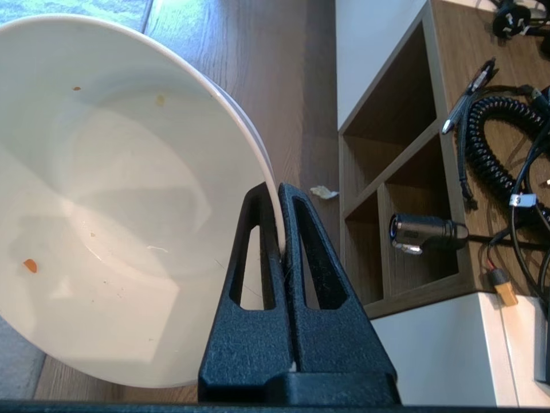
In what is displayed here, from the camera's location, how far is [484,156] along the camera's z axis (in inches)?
15.27

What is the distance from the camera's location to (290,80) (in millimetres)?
972

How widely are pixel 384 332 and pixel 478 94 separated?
12.02 inches

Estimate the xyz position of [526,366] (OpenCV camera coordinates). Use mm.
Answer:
(202, 129, 311)

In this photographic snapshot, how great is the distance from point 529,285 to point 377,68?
0.426 metres

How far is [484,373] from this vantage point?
311 mm

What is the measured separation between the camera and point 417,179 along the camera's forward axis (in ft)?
1.774

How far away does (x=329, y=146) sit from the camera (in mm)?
915

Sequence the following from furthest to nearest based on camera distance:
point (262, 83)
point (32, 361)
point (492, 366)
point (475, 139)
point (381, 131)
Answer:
1. point (262, 83)
2. point (381, 131)
3. point (32, 361)
4. point (475, 139)
5. point (492, 366)

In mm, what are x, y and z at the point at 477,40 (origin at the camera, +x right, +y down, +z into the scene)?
(260, -214, 496)

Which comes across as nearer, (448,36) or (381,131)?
(448,36)

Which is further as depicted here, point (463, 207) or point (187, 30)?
point (187, 30)

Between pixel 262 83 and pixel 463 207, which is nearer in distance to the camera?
pixel 463 207

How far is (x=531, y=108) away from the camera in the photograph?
1.429 ft

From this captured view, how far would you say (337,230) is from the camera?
2.620 ft

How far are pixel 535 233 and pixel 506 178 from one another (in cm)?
6.1

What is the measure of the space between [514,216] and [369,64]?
0.420 m

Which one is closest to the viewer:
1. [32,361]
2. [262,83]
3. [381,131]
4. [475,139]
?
[475,139]

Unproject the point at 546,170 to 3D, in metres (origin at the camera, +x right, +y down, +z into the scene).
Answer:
(0.287, -0.038, 0.412)

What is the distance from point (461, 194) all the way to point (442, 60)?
0.619ft

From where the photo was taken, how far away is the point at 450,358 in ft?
1.157

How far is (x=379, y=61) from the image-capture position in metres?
0.643

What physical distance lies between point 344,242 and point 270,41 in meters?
0.645
